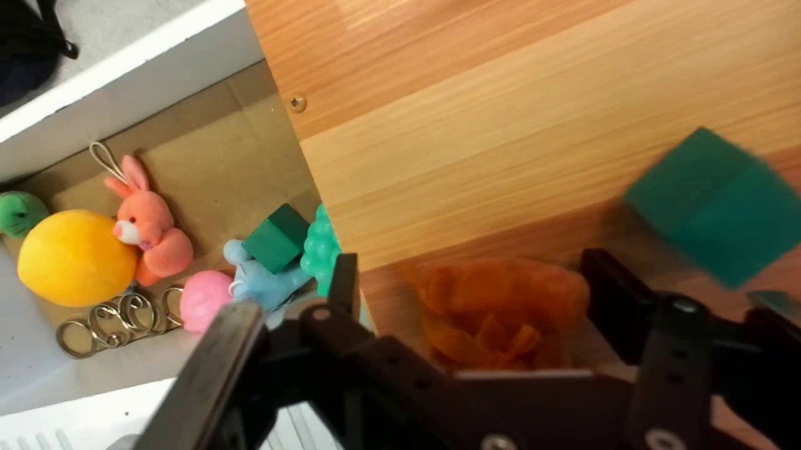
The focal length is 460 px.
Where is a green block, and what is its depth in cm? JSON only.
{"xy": [273, 242], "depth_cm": 27.5}
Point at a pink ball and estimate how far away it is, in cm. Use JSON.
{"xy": [204, 297], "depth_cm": 29.6}
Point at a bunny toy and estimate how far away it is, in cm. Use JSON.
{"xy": [146, 229], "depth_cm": 29.9}
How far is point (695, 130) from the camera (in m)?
0.14
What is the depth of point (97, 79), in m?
0.23
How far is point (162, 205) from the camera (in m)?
0.31
